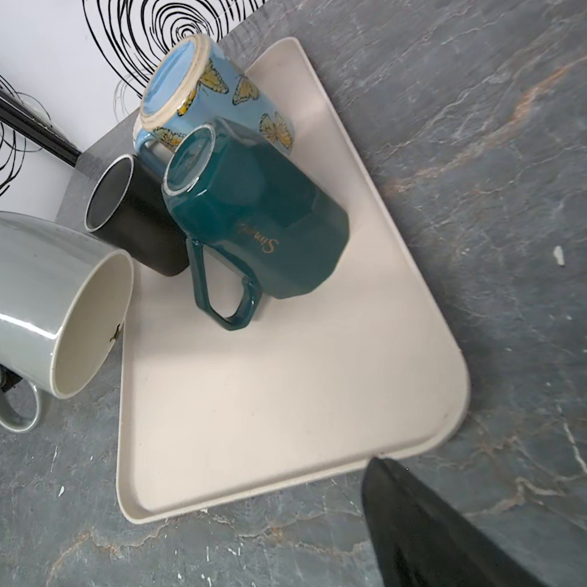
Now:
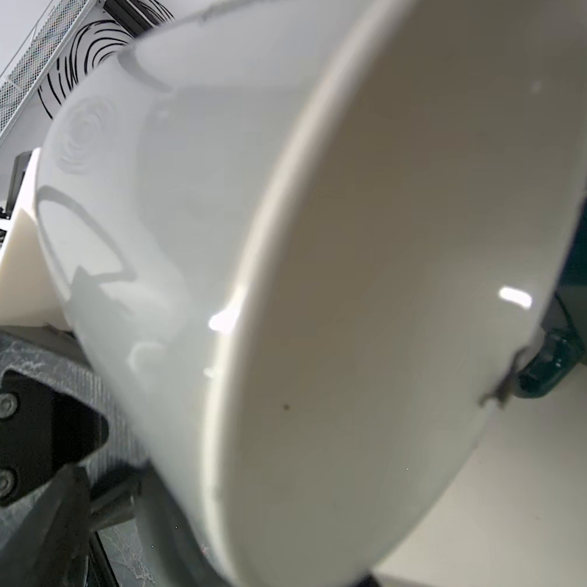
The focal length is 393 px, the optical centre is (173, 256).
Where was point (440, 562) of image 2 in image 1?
[205, 477]
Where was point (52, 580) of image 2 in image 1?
on the gripper
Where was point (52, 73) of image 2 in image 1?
out of view
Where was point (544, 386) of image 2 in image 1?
[245, 320]
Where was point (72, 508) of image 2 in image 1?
on the gripper
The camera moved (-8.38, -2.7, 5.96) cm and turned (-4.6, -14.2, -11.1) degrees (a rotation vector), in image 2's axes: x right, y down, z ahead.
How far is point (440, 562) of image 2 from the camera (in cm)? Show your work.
Same point in image 1: (205, 477)
Lens distortion: small, but non-square pixels can throw off triangulation
Depth by eye ≈ 21.6 cm
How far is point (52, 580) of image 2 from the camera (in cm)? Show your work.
Same point in image 1: it moves with the camera, so can't triangulate
Depth by eye ≈ 6.8 cm
